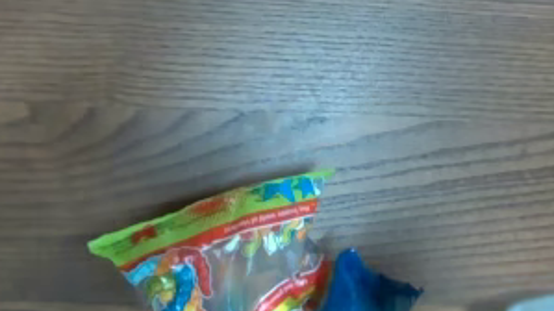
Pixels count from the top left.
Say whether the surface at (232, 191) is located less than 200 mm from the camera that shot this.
no
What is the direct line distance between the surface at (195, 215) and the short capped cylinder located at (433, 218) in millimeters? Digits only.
no short capped cylinder visible
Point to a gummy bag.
(223, 306)
